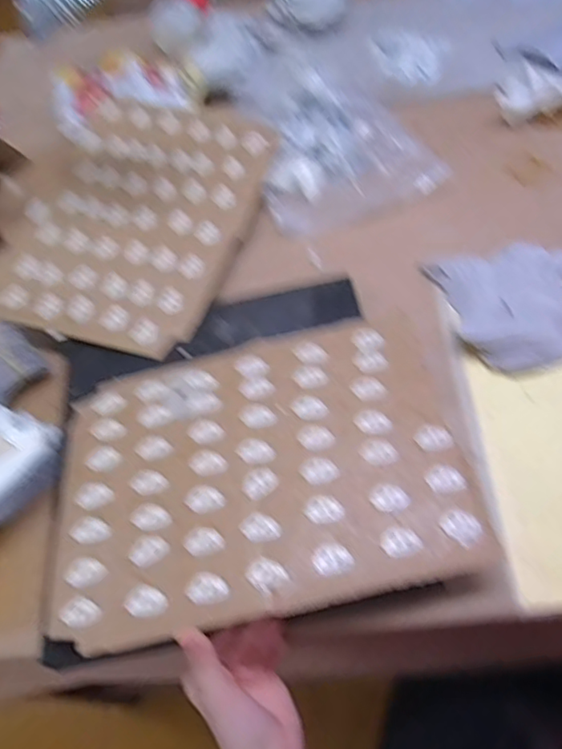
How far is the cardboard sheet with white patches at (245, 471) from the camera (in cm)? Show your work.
Edges: (48, 592), (482, 496)
Real size ≈ 36.6 cm
Size in pixels = sqrt((482 - 48)^2 + (592 - 496)^2) = 444 px
Focal length ≈ 570 px
Distance from the camera = focal length * real size / size in pixels = 570 * 36.6 / 444 = 47.0 cm
